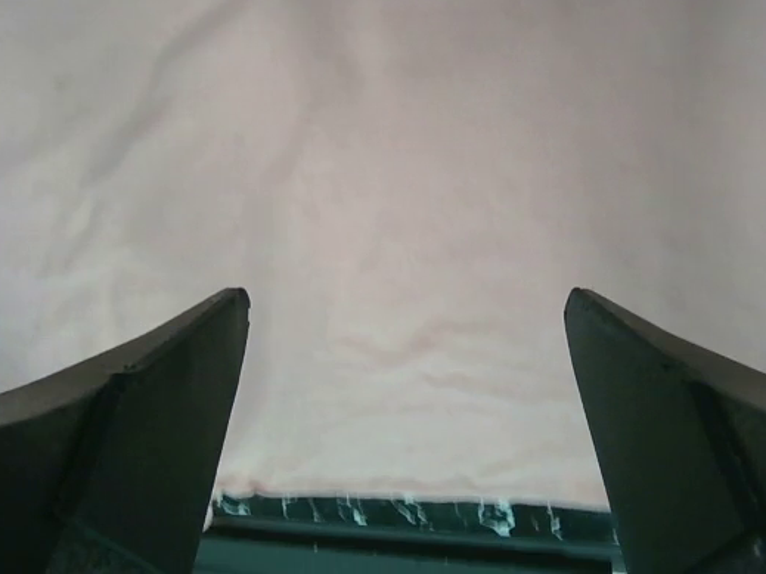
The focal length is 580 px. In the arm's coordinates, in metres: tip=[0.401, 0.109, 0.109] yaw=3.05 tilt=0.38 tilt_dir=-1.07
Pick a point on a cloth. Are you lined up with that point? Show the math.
Cloth: pixel (413, 102)
Going straight down, the gripper lands at: (461, 143)
Error right in the image ≈ -0.019 m
Error up in the image ≈ 0.016 m
Image right, in the arm's axes = (cos(yaw), sin(yaw)) = (cos(3.05), sin(3.05)) = (-0.996, 0.091)
Image up, in the arm's axes = (-sin(yaw), cos(yaw)) = (-0.091, -0.996)
Move = error right · image right + error up · image up = -0.019 · (-0.996, 0.091) + 0.016 · (-0.091, -0.996) = (0.017, -0.018) m
Target = tip + move = (0.401, 0.109) + (0.017, -0.018) = (0.418, 0.091) m
Length of the move = √(0.017² + (-0.018)²) = 0.025 m
Lined up (within 0.02 m)? 0.025 ≥ 0.02, so no
